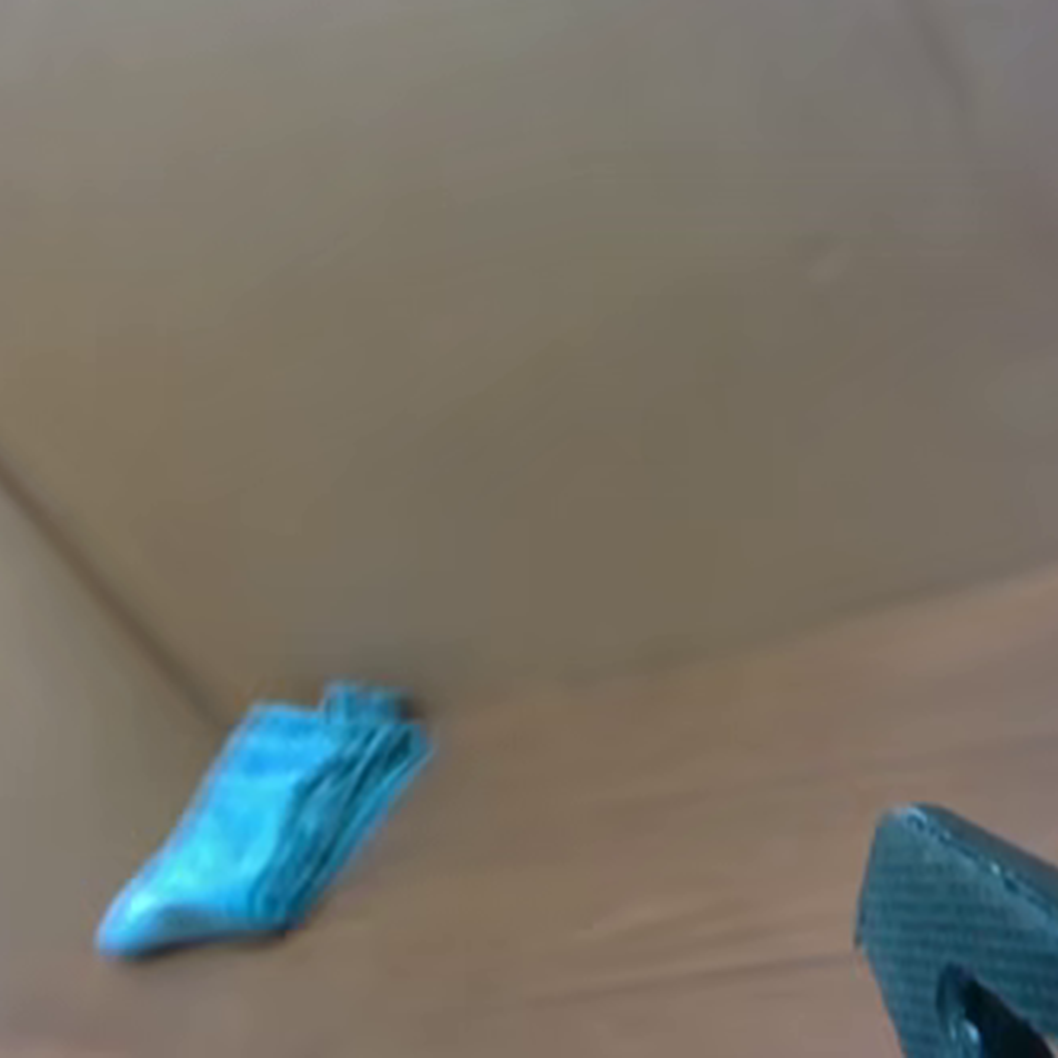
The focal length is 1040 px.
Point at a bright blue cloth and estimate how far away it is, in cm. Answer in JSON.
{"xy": [312, 771], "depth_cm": 85.1}
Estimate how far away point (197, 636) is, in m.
1.09
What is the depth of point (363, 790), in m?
0.85
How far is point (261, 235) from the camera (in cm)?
77.6
